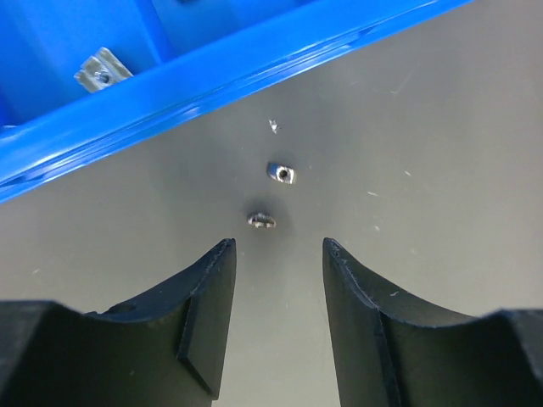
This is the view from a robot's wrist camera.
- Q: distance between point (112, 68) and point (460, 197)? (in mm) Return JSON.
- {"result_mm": 191}
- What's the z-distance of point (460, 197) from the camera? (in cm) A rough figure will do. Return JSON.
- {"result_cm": 19}
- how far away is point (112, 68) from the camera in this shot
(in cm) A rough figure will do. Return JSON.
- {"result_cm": 15}
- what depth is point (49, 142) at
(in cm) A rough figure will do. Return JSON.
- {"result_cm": 8}
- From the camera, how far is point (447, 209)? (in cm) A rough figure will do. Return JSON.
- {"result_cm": 19}
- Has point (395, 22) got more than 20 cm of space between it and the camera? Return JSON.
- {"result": false}
